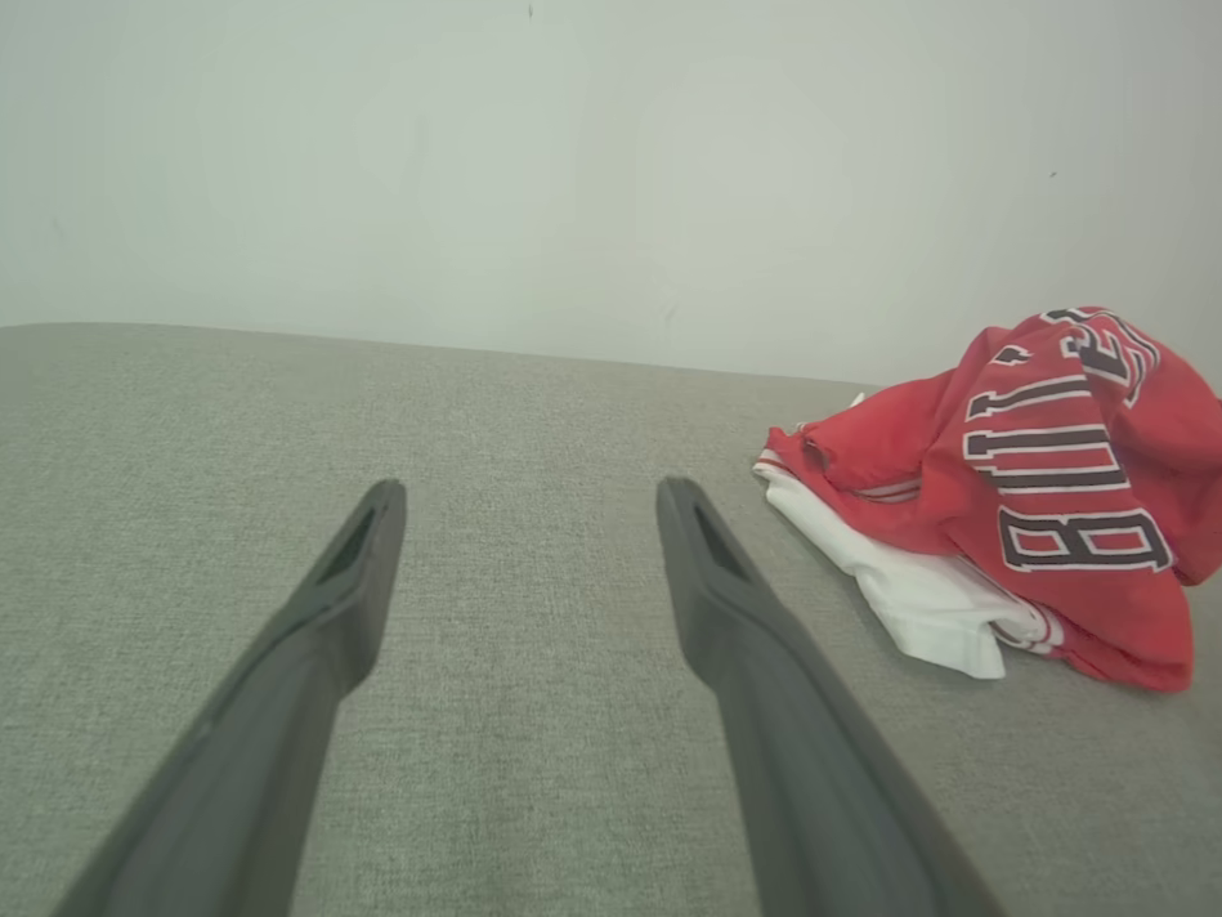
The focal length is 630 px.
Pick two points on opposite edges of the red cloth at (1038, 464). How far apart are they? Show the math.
Physical size ≈ 11.6 cm
Endpoints: (976, 563), (1127, 324)
Size in the image = √((1127 − 976)² + (563 − 324)²) = 283 px
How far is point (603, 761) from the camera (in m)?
0.204
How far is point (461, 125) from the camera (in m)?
0.565
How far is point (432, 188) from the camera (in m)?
0.589
